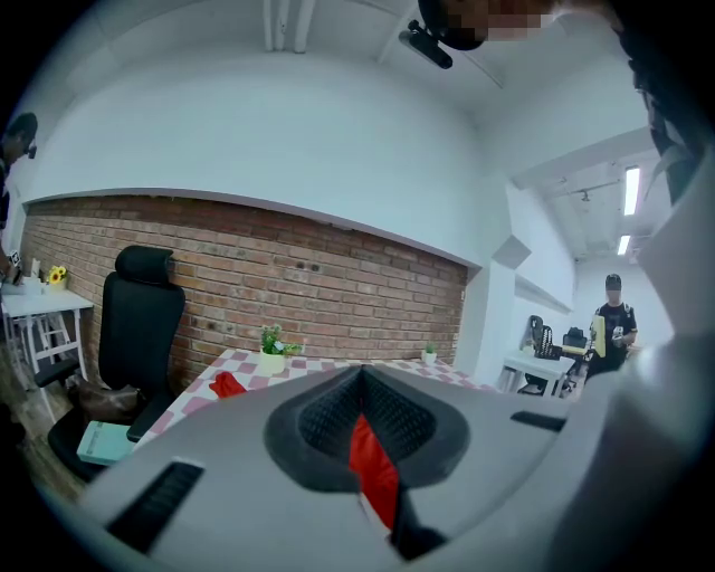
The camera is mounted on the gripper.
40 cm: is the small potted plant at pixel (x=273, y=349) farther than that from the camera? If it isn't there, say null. Yes
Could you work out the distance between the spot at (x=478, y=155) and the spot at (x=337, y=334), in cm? 182.7 cm
